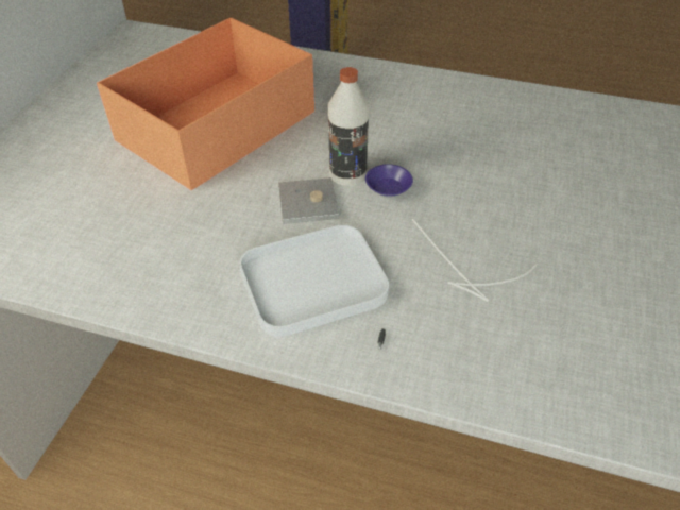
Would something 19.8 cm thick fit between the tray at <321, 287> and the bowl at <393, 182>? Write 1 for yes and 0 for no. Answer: 0
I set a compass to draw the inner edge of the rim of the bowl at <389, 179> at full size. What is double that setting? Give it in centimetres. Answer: 8.0 cm
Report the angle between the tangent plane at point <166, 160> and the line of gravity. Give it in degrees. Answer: 0 deg
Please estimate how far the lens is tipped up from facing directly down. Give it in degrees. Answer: 44 deg
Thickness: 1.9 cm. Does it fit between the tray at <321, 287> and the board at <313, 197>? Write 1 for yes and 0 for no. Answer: 1
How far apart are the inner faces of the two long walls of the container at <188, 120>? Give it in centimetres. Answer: 23.0 cm
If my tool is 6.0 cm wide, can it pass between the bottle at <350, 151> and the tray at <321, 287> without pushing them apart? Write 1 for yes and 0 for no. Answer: 1
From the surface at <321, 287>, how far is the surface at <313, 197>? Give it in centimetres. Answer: 19.7 cm
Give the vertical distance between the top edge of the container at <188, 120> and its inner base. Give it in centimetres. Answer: 12.8 cm
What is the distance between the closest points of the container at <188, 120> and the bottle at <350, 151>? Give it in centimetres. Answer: 15.0 cm
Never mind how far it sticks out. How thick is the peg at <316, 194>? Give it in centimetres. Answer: 2.2 cm
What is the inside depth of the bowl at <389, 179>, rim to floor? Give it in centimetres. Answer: 1.8 cm
